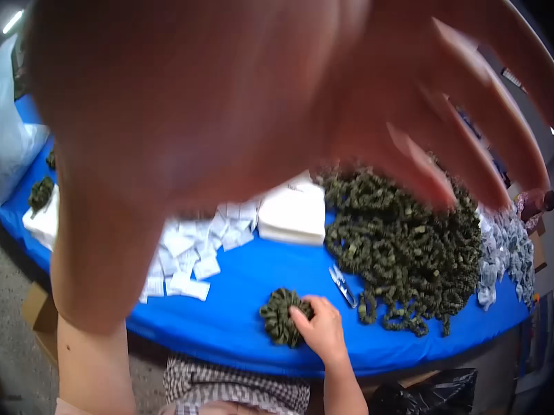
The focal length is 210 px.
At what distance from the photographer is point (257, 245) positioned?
0.433 m

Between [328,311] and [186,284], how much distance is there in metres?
0.254

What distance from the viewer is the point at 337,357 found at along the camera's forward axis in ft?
0.887

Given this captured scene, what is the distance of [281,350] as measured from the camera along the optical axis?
0.322m

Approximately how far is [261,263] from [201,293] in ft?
0.432

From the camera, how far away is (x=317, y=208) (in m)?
0.468

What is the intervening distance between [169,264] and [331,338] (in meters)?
0.306

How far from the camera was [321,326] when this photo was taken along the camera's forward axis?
29.8 cm

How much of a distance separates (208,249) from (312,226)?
218 millimetres

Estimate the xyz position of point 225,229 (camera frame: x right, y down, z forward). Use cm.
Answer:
(-10.3, 4.4, 41.4)

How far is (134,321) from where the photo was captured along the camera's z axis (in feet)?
0.949

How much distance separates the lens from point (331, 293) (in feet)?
1.326

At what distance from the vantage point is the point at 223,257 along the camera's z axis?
0.398 m

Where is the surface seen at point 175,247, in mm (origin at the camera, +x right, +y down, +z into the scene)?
(-188, 75, 361)

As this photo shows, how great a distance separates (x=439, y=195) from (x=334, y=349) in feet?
0.959

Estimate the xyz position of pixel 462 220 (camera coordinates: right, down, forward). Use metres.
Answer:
(0.498, 0.033, 0.411)

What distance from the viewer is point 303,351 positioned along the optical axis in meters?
0.328

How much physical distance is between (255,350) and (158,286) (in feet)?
0.691
